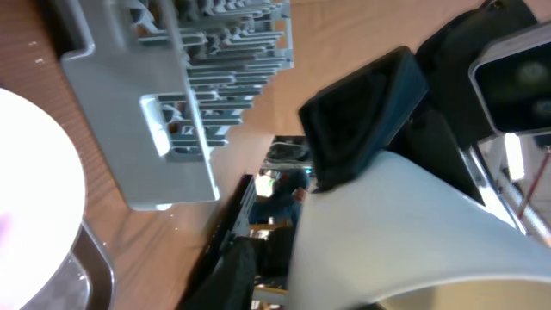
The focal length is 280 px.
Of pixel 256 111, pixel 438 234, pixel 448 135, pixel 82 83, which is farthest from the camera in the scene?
pixel 256 111

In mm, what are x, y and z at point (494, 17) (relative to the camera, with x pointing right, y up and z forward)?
(132, 84, 169)

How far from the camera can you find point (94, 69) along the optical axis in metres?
0.21

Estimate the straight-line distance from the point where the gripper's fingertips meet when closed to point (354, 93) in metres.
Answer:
0.08

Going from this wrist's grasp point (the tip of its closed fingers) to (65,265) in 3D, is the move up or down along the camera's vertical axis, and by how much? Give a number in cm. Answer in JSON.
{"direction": "down", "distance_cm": 5.3}

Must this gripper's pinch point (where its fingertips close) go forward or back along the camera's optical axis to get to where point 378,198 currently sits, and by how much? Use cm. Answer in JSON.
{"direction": "back", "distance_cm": 1.7}

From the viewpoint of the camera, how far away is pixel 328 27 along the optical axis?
778mm

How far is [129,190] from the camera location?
0.28 m

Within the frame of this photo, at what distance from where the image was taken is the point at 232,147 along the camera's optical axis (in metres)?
0.57

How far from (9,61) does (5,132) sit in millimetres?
60

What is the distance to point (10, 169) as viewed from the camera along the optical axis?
0.17 meters

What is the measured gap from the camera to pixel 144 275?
0.32 metres

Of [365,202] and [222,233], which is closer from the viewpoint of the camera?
[365,202]

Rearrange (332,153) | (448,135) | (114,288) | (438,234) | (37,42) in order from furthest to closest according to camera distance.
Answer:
(114,288), (37,42), (448,135), (332,153), (438,234)

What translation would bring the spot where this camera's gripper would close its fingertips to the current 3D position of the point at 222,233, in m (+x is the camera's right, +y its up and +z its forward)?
(-0.098, -0.106, 0.402)

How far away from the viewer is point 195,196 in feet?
0.88

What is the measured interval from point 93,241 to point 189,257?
0.653 ft

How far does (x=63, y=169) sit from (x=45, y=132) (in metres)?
0.03

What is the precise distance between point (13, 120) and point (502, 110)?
0.839 feet

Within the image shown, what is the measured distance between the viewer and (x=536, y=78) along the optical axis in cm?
12.3

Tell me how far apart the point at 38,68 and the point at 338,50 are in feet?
2.43

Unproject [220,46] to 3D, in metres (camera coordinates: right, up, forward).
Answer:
(-0.096, 0.182, 0.467)

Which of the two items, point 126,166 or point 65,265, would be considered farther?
point 126,166

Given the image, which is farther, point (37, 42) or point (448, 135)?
point (37, 42)

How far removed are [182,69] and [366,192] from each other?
0.569 feet

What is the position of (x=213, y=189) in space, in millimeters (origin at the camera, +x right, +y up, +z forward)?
(-60, -31, 262)

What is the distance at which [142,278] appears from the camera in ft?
1.02
